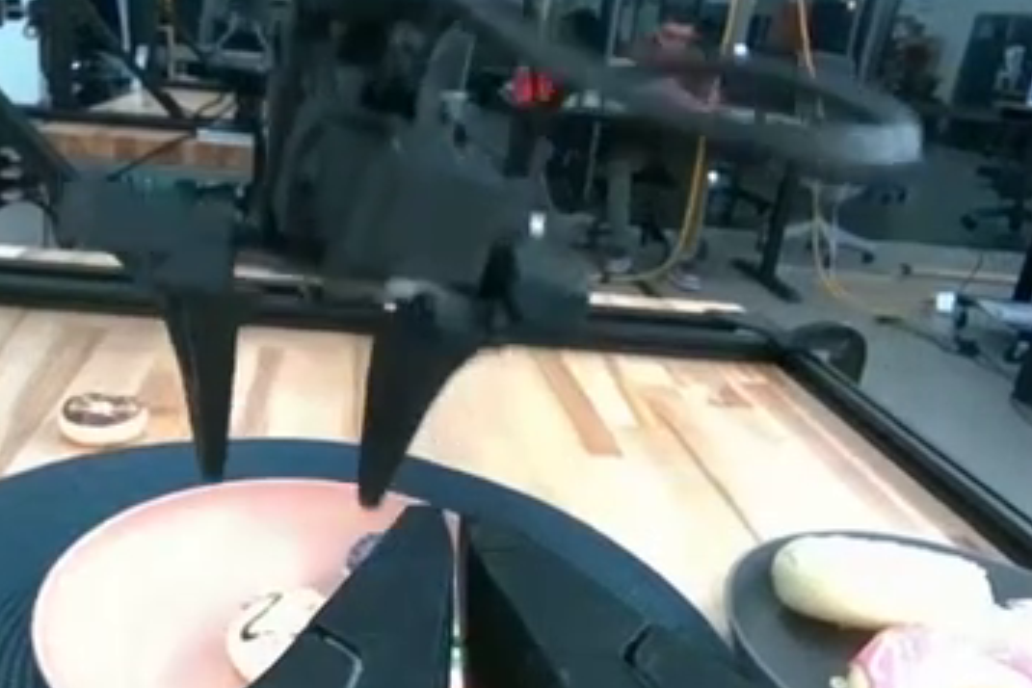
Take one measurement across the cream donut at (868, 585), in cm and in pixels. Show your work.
Actual size ≈ 8.7 cm
Opposite edges: (773, 582), (987, 582)
Size in the image = 987 - 773 = 214 px
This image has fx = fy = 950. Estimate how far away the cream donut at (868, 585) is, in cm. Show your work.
Depth = focal length * actual size / size in the image = 950 * 8.7 / 214 = 38.6 cm
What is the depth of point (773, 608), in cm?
41.1
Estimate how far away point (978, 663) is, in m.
0.346
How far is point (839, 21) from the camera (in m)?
3.703
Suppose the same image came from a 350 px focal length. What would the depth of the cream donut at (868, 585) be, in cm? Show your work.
Depth = focal length * actual size / size in the image = 350 * 8.7 / 214 = 14.2 cm
